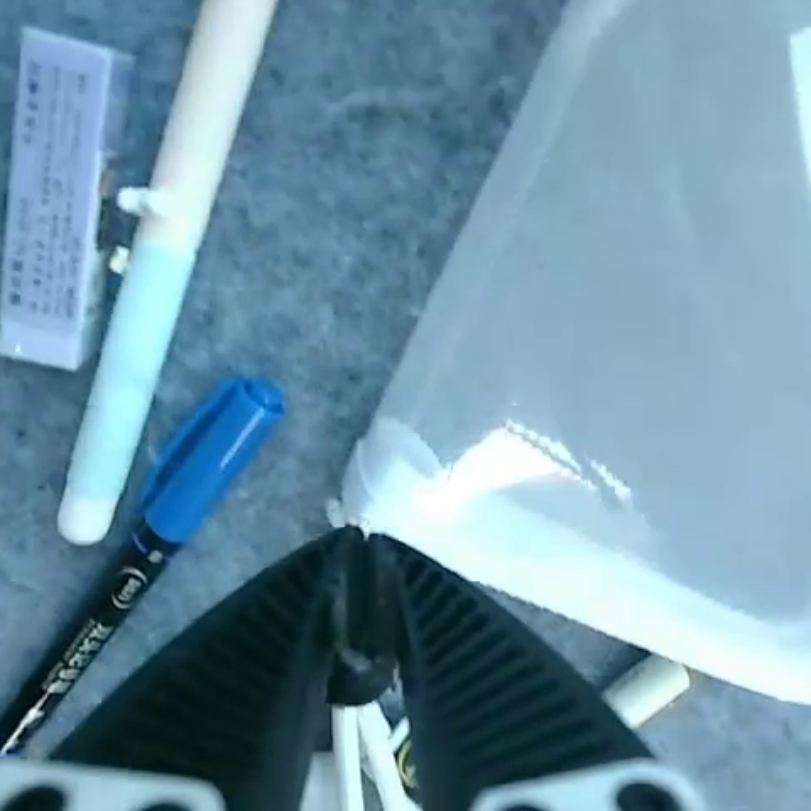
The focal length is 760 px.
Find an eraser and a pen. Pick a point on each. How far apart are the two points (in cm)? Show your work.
Eraser: at (53, 193), depth: about 14.1 cm
Pen: at (154, 279), depth: about 15.1 cm
Difference across the image: about 2.0 cm
Depth difference = 15.1 - 14.1 = 1.0 cm
Distance = sqrt(difference across the image^2 + depth difference^2) = sqrt(2.0^2 + 1.0^2) = 2.2 cm
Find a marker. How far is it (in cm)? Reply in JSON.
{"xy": [147, 526], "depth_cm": 16.8}
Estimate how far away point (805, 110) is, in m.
0.151
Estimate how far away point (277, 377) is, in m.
0.167
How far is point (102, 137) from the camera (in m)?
0.140
